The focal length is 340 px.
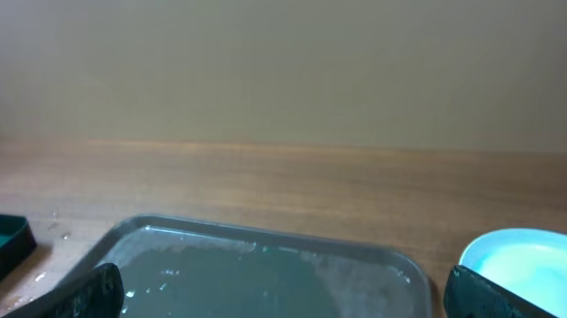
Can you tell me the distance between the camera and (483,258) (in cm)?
35.7

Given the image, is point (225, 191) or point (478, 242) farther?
point (225, 191)

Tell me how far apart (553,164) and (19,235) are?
2.503 feet

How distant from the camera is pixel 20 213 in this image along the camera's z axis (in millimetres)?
538

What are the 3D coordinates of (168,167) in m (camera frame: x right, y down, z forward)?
(-0.209, 0.015, 0.612)

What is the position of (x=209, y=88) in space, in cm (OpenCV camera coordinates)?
(-13.1, -12.5, 59.8)

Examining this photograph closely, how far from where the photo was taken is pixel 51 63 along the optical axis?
65.0 centimetres

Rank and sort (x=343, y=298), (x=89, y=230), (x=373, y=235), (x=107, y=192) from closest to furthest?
(x=343, y=298) → (x=373, y=235) → (x=89, y=230) → (x=107, y=192)

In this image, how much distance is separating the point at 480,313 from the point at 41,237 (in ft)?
1.877

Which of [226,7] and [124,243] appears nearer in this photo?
[124,243]

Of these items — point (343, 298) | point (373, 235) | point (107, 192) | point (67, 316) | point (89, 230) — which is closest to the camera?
point (67, 316)

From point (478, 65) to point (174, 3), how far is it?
0.463 m

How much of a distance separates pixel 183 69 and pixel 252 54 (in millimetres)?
134

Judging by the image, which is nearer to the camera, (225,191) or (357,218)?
(357,218)

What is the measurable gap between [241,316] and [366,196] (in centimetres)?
24.3

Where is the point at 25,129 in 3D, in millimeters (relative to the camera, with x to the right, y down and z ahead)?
(-606, -68, 783)

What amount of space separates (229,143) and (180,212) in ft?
0.660

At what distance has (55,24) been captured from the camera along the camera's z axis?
23.45 inches

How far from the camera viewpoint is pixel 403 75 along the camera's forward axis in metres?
0.504

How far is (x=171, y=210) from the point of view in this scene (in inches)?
19.93

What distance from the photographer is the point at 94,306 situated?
3.22 inches

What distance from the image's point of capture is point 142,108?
66.1 cm

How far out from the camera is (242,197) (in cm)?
51.6
